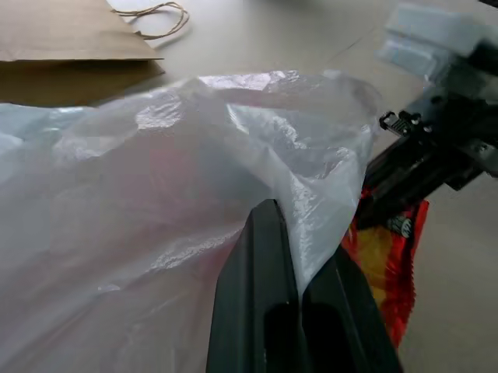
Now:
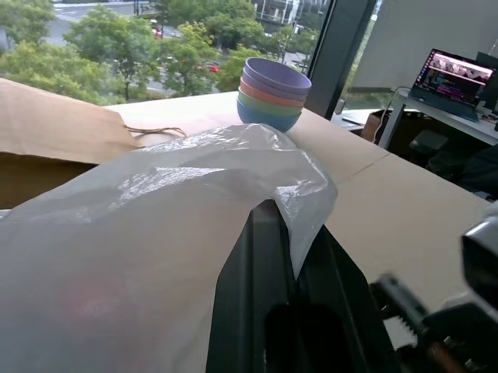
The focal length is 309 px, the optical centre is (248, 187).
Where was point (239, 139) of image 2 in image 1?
moved
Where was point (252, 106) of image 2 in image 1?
out of view
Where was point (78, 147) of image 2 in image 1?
[69, 43]
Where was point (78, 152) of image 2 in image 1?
[71, 49]
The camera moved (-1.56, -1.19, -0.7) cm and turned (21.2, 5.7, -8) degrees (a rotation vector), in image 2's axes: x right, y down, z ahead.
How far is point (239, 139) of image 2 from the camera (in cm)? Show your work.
Same point in image 1: it moved, so can't triangulate
Estimated depth ≈ 12.0 cm
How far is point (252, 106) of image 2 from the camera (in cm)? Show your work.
Same point in image 1: out of view, so can't triangulate
Estimated depth ≈ 55.9 cm
